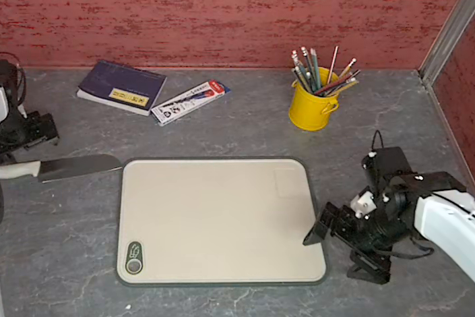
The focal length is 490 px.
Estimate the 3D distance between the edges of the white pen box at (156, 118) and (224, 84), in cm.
18.9
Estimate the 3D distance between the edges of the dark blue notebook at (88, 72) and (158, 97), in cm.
18.9
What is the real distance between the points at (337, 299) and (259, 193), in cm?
24.4
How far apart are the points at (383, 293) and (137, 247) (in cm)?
46.0
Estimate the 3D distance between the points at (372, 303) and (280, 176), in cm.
29.2
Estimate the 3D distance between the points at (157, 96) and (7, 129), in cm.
38.6
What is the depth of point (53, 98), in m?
1.188
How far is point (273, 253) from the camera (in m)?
0.925
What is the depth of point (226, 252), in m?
0.926
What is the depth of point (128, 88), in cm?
117.8
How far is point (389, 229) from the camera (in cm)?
70.8
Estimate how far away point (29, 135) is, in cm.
96.5
